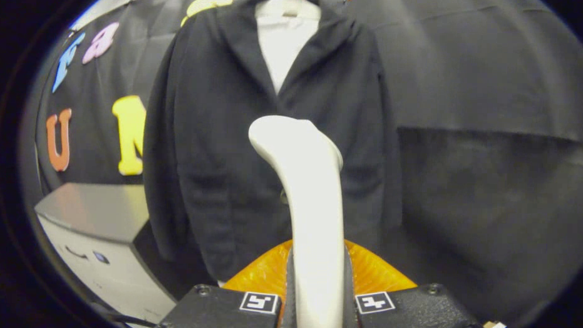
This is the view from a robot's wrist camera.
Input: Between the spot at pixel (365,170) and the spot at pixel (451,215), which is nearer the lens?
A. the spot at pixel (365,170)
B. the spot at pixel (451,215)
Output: A.
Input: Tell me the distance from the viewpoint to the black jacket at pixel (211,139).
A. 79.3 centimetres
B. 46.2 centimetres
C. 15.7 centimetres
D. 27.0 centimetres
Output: D.
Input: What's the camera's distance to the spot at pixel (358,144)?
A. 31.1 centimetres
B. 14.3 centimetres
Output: A.
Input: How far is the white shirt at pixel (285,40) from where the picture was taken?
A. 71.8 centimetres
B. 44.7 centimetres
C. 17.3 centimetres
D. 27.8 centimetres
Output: D.
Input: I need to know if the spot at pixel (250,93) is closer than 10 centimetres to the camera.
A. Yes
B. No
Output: B.
